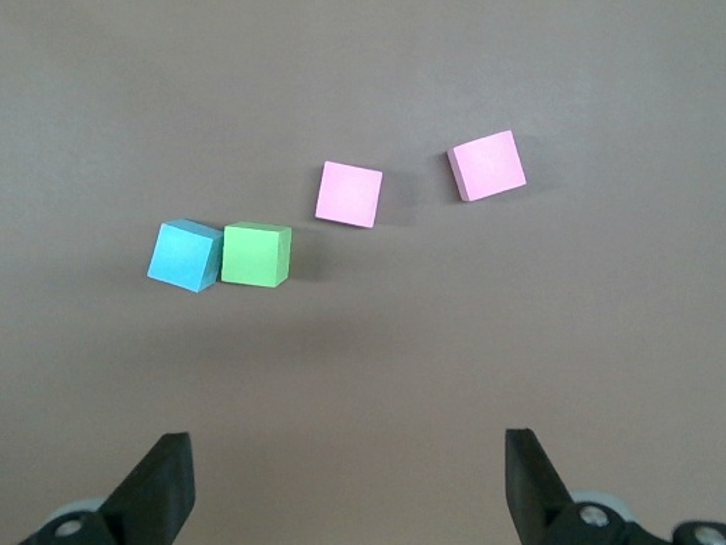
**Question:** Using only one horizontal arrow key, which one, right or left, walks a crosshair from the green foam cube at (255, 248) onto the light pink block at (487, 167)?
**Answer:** right

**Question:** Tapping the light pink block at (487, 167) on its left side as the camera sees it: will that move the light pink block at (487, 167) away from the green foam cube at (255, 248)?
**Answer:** yes

